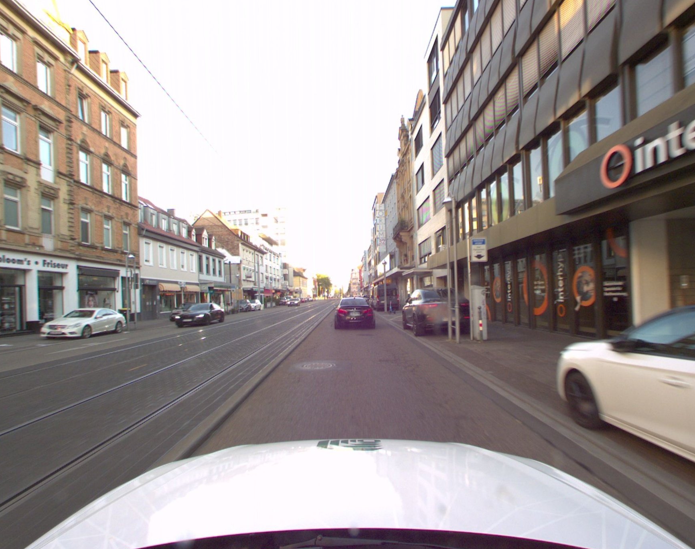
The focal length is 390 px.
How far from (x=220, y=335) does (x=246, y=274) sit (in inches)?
1926

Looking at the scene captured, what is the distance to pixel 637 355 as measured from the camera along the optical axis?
3544mm

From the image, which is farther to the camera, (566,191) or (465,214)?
(465,214)

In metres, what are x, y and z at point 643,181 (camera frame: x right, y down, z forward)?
(4.87, -1.51, 6.53)

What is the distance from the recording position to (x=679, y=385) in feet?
9.90

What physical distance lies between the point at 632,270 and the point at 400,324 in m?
11.9

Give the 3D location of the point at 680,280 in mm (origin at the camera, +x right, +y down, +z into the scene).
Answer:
(7624, 159, 8995)

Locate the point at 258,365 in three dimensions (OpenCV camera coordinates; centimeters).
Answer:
(-195, 196, 834)

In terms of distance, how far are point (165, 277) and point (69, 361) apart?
2714 centimetres

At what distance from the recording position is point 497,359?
873 cm

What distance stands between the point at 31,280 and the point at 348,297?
1646cm

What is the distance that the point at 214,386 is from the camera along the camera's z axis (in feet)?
21.0

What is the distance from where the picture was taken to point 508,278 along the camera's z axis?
646 inches

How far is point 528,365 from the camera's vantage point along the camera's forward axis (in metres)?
7.95

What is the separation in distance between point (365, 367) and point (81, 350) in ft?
36.1

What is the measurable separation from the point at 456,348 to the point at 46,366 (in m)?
10.3

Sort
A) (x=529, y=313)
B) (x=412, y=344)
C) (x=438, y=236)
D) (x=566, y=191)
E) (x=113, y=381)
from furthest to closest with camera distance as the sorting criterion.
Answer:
(x=438, y=236) → (x=529, y=313) → (x=412, y=344) → (x=566, y=191) → (x=113, y=381)

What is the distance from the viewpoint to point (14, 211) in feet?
63.7

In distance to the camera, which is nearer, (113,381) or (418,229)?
(113,381)

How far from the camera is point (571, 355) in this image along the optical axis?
4.50m

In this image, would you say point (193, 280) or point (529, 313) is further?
point (193, 280)

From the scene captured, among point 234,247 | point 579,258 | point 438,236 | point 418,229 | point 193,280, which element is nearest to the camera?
point 579,258

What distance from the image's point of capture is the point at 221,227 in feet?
201
